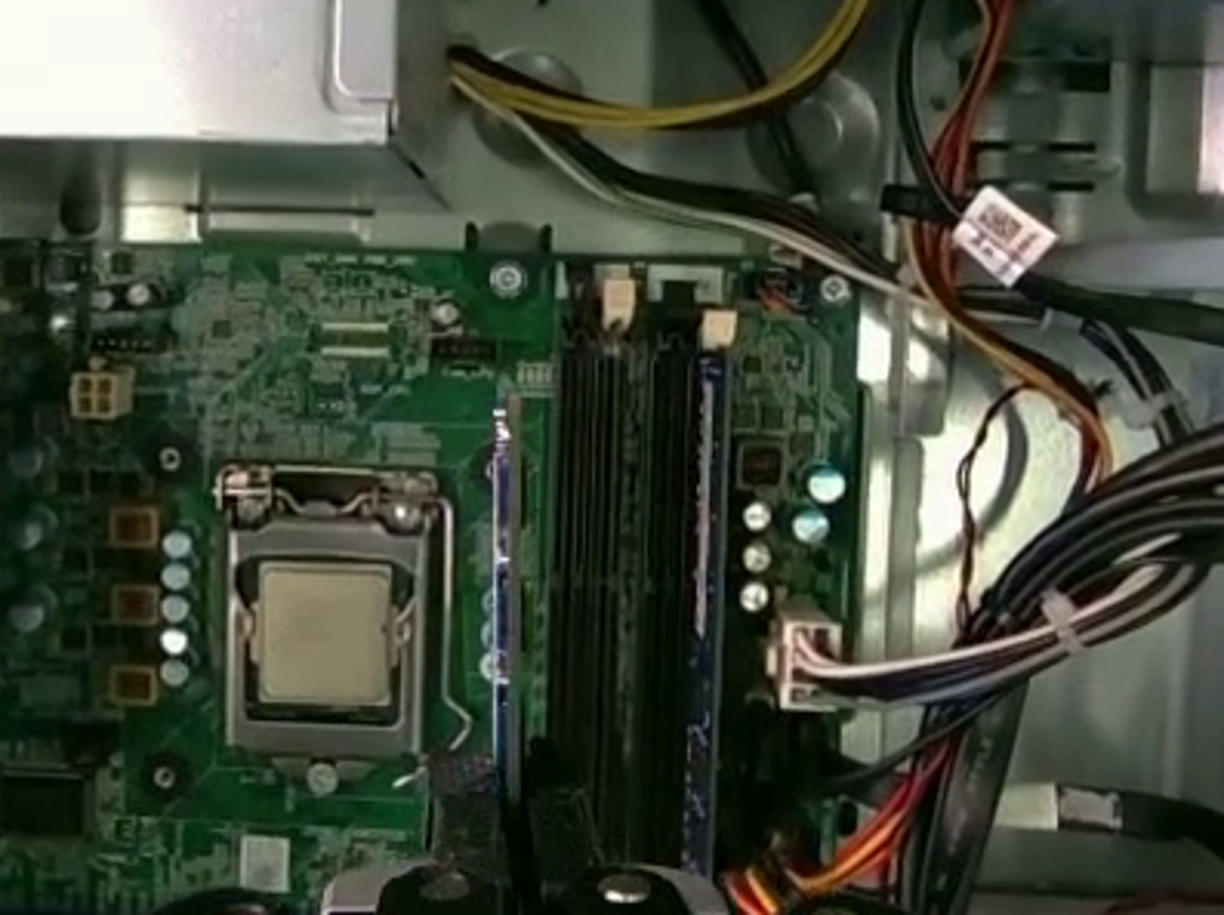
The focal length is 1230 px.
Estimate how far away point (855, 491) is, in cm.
27.4
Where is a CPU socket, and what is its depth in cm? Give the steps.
Pixel: (334, 549)
Edge pixels: (336, 469), (336, 759)
Apparent size = 759 − 469 = 290 px
Real size ≈ 6.6 cm
Depth = focal length × real size ÷ apparent size = 1230 × 6.6 ÷ 290 = 28.0 cm
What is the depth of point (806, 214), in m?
0.267
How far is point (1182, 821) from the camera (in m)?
0.238
